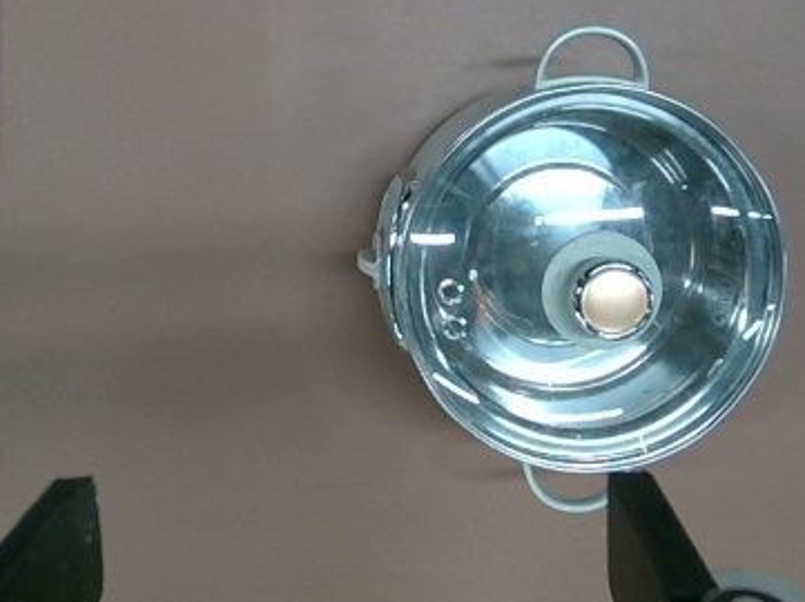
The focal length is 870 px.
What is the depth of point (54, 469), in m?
0.662
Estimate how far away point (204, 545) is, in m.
0.670
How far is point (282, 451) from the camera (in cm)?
66.7
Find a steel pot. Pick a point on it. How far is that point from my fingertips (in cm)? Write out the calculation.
Where the fingertips would meet: pixel (354, 489), depth ≈ 16.4 cm
Steel pot: pixel (576, 261), depth ≈ 49.1 cm
Ahead = object depth - fingertip depth = 49.1 - 16.4 = 32.7 cm
Right of the fingertips ≈ 10.5 cm
Down from the fingertips ≈ -1.0 cm
Distance = √(ahead² + right² + down²) = √(32.7² + 10.5² + (-1.0)²) = 34.4 cm
